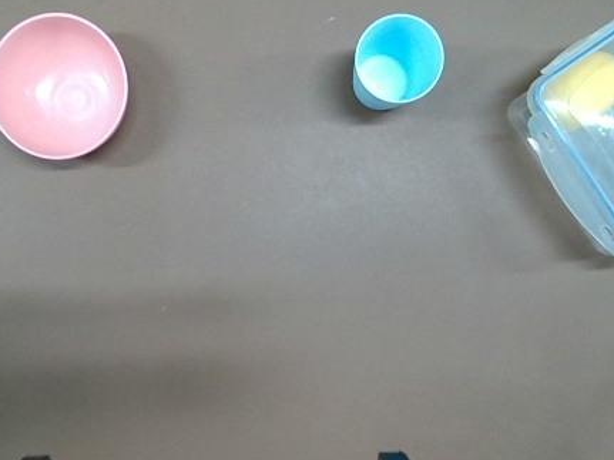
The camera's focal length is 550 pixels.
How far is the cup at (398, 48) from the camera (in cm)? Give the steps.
Real size ≈ 8.5 cm
Edges: (398, 14), (398, 104)
Size in pixels = 104 - 14 = 90 px
Depth = focal length × real size / size in pixels = 550 × 8.5 / 90 = 51.9 cm
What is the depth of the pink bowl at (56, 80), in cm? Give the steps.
Real size ≈ 13.6 cm
Edges: (56, 13), (56, 158)
Size in pixels = 158 - 13 = 145 px
Depth = focal length × real size / size in pixels = 550 × 13.6 / 145 = 51.6 cm
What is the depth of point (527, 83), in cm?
55.3
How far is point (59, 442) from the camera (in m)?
0.589
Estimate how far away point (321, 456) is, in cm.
58.3
